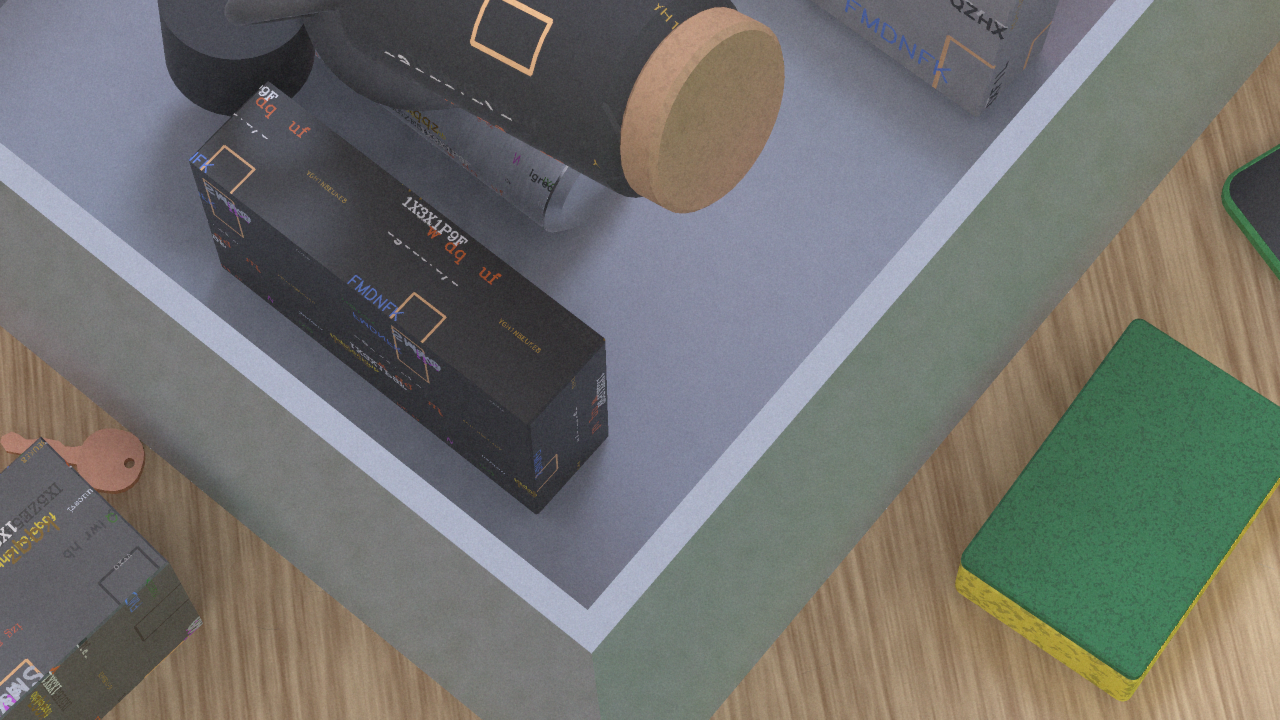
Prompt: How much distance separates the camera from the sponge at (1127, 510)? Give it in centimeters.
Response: About 104.0 cm

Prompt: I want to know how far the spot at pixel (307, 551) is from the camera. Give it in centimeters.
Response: About 103.2 cm

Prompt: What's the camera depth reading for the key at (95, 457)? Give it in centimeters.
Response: About 109.0 cm

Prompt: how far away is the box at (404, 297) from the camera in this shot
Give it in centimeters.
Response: About 101.6 cm

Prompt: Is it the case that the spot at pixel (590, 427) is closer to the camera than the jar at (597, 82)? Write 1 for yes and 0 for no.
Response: 0

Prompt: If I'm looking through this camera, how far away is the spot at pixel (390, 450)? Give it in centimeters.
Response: About 108.9 cm

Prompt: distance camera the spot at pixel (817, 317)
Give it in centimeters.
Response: About 110.4 cm

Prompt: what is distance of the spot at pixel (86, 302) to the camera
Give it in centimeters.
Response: About 95.2 cm

